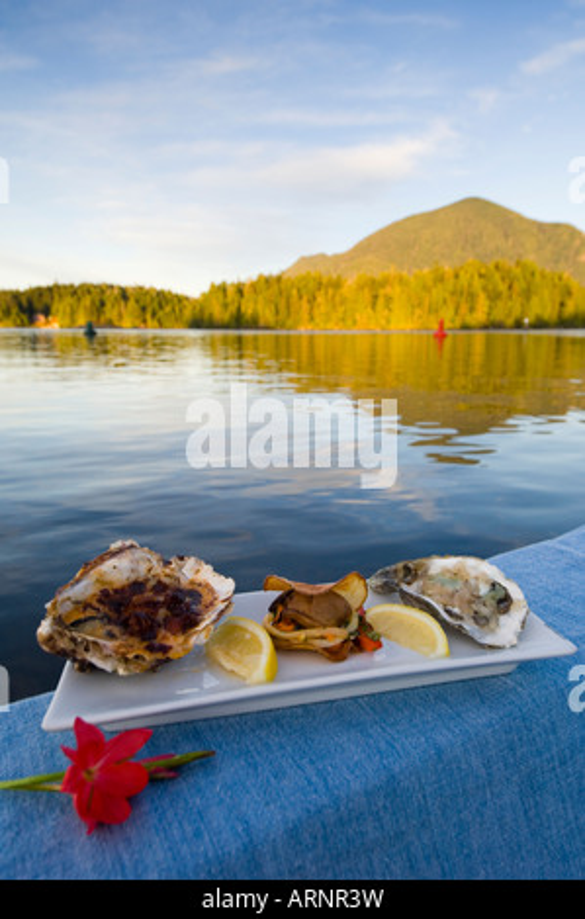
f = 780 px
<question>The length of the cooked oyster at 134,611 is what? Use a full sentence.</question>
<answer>The overall length of the cooked oyster at 134,611 works out to 12.7 cm.</answer>
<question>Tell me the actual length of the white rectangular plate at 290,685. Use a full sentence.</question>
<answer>The actual length of the white rectangular plate at 290,685 is close to 31.1 cm.</answer>
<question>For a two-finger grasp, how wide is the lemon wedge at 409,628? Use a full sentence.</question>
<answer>The lemon wedge at 409,628 is approximately 2.4 cm in width.</answer>
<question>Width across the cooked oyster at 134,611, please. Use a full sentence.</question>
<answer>The cooked oyster at 134,611 is roughly 8.2 cm across.</answer>
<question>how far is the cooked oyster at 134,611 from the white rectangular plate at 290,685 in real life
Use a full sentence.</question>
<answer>The white rectangular plate at 290,685 and the cooked oyster at 134,611 are 11.0 cm apart.</answer>
